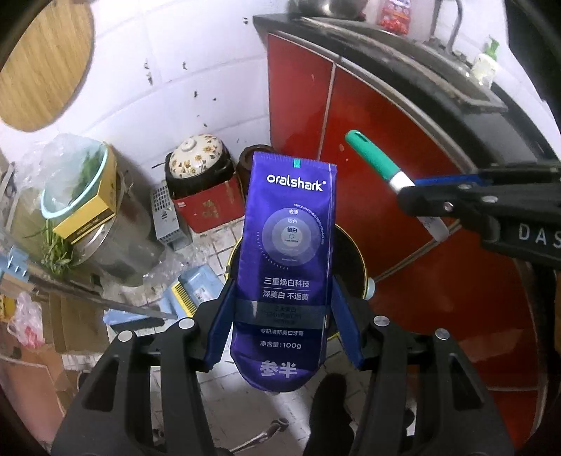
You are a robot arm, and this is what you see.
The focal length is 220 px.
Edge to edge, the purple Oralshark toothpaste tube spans 0.049 meters.
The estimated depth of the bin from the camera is 0.382 meters.
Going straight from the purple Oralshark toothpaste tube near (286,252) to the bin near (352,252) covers 0.303 meters.
